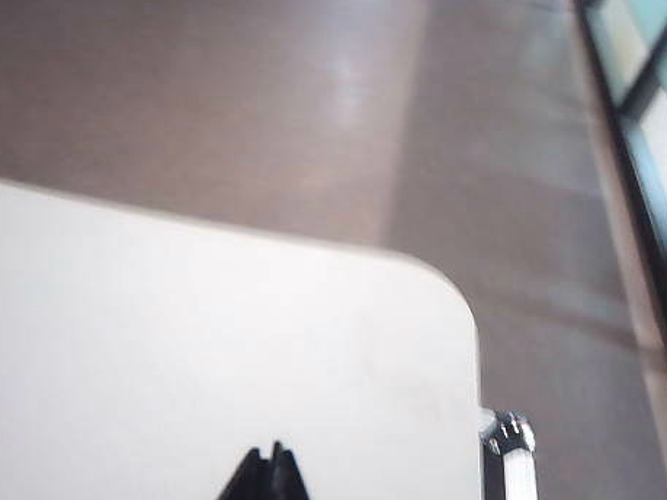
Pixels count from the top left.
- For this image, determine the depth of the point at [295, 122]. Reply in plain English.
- That's 6.4 feet.
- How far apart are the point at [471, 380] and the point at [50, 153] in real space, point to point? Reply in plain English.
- 4.9 feet or so.
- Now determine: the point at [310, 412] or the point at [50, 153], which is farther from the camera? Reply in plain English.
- The point at [50, 153] is deeper.
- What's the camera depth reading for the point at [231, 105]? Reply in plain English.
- Looks like 6.4 feet.
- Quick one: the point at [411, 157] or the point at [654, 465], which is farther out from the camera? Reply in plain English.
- The point at [411, 157], I'd say.
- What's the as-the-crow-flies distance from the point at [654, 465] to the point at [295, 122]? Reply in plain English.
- Roughly 4.1 feet in a straight line.
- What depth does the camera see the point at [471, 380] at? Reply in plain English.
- 1.2 feet.
